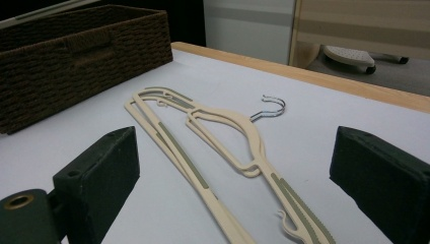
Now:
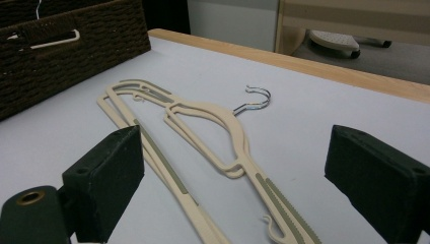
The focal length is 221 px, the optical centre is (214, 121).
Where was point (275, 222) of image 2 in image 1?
[289, 216]
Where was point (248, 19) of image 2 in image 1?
[263, 34]
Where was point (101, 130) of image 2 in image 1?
hidden
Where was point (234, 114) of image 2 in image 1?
[251, 120]
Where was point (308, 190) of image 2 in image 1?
[320, 190]
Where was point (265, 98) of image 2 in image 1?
[280, 107]
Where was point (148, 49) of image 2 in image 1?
[170, 60]
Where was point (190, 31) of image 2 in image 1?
[206, 44]
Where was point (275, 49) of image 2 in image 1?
[289, 62]
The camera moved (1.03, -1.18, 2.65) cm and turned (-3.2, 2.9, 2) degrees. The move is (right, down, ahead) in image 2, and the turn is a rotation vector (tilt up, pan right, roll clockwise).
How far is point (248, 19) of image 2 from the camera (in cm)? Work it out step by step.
In image 1: (263, 34)
Lens distortion: small
Without the rotation = (263, 34) rotated by (3.2, -2.9, -2) degrees = (249, 19)
Parallax in x = 249 - 248 = 1 px, too small to triangulate
Depth by eye ≈ 148.8 cm
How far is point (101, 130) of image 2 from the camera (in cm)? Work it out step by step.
In image 1: hidden, so can't triangulate
Depth by eye ≈ 32.2 cm
